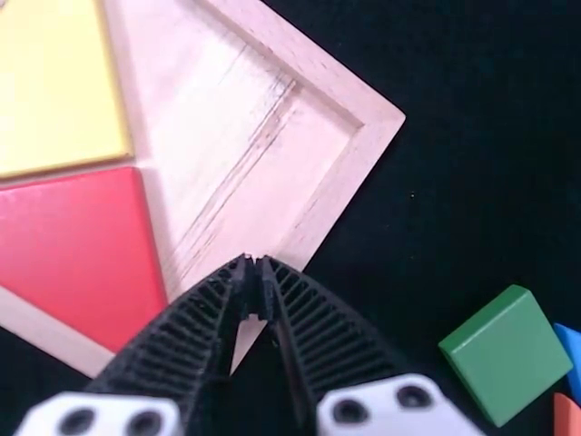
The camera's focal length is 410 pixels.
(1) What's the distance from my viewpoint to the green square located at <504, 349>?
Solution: 5.4 inches
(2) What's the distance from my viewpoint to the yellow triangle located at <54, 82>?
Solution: 4.7 inches
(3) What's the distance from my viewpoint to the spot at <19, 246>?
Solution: 4.8 inches
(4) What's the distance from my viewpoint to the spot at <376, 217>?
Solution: 5.5 inches
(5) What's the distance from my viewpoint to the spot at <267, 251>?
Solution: 5.4 inches
